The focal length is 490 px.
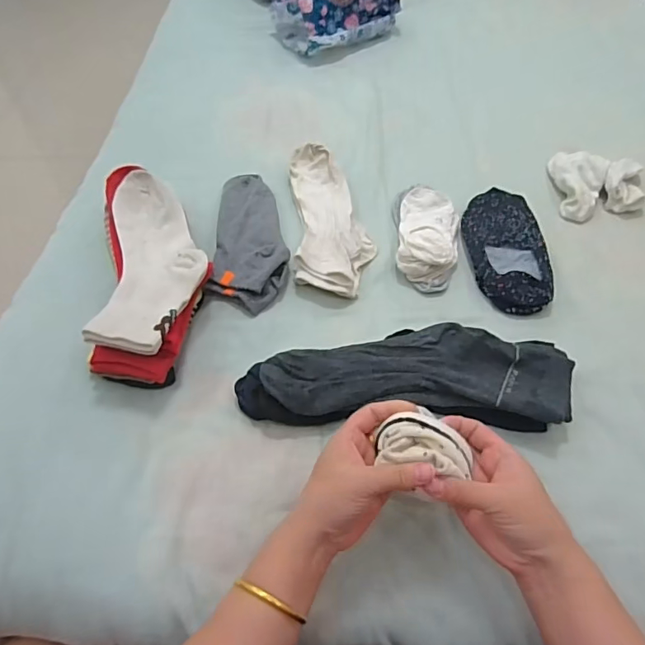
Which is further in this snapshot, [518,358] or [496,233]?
[496,233]

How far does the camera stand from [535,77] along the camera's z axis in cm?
86.1

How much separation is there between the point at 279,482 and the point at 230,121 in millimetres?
599

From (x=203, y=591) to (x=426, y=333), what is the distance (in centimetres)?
31.1

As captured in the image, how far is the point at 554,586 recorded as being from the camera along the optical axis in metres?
0.31

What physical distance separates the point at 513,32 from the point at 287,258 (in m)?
0.73

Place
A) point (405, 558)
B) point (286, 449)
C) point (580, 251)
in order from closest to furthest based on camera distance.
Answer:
1. point (405, 558)
2. point (286, 449)
3. point (580, 251)

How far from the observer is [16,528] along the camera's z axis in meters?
0.39

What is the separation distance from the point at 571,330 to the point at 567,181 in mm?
235

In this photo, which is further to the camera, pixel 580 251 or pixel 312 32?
pixel 312 32

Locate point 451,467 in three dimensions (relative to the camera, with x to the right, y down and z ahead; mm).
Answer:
(93, 106, 344)

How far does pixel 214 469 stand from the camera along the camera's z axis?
1.384 ft

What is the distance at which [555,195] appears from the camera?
67.8 cm

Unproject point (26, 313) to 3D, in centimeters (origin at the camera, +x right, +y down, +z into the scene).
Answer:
(-33.4, -0.8, 54.9)

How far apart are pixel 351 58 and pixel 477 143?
12.67 inches

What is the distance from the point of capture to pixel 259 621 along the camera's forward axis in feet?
1.00

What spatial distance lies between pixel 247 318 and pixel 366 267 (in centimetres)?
16.4

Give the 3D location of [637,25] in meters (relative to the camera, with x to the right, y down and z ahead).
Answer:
(0.596, -0.555, 0.978)

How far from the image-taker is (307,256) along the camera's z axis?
567mm

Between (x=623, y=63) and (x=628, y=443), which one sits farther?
(x=623, y=63)

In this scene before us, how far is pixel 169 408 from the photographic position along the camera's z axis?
18.46 inches

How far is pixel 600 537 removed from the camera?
0.40 meters

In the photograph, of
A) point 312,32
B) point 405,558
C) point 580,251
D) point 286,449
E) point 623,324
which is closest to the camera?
point 405,558
